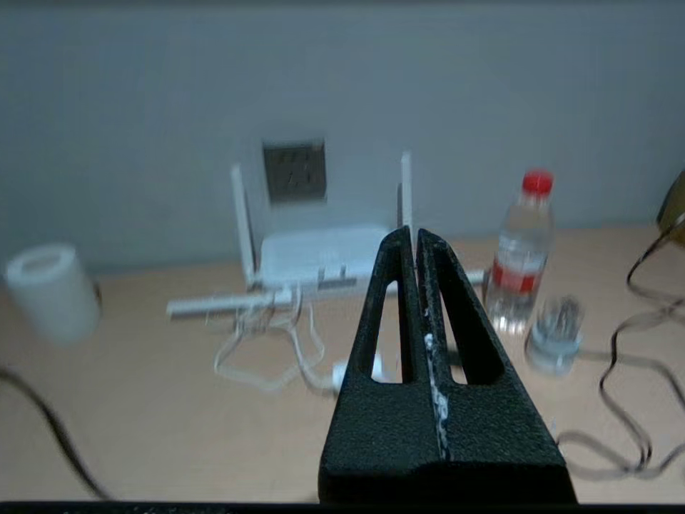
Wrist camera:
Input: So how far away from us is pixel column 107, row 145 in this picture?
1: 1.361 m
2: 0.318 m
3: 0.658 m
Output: 3
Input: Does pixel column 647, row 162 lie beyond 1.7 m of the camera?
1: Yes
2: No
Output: 2
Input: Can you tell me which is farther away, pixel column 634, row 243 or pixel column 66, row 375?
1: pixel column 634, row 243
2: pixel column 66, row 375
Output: 1
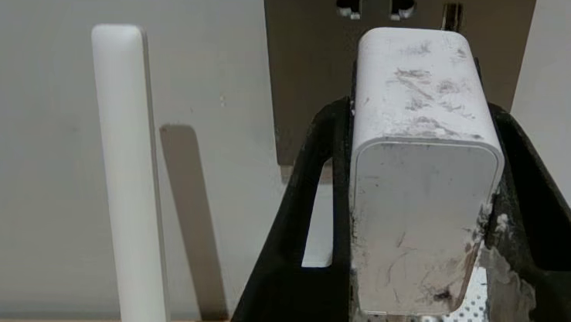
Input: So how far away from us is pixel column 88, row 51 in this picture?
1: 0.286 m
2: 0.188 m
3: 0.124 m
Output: 2
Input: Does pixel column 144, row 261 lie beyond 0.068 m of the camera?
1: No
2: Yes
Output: 2
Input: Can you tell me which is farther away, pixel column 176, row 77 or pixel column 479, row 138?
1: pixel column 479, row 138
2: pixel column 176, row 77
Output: 2
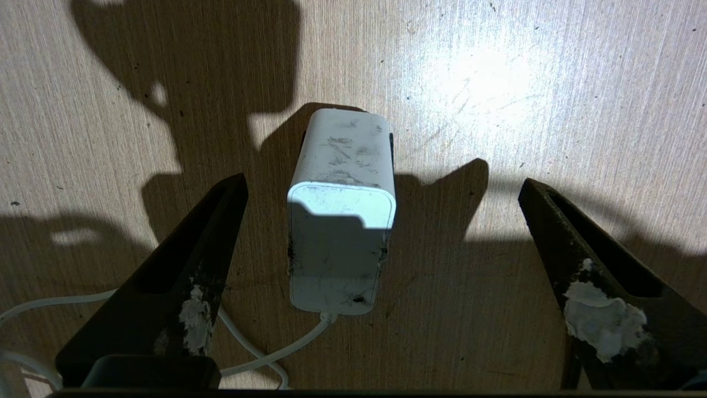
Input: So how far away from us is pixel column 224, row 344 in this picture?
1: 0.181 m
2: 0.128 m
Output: 1
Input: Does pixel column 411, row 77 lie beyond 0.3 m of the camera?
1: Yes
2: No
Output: 2
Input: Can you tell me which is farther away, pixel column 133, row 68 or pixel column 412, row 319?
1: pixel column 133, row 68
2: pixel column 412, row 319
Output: 2
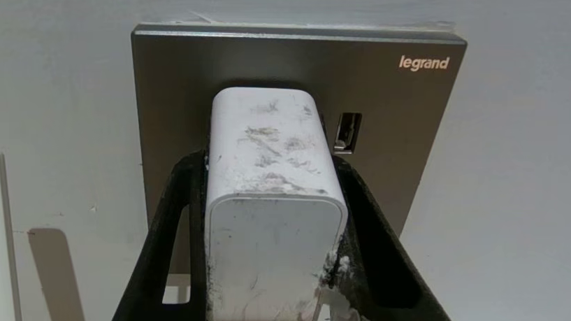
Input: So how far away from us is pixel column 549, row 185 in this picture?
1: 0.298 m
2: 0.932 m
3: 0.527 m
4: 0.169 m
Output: 4
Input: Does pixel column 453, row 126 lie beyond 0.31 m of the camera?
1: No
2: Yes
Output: 1
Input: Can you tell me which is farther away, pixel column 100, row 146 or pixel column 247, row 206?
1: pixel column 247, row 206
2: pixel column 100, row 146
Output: 2
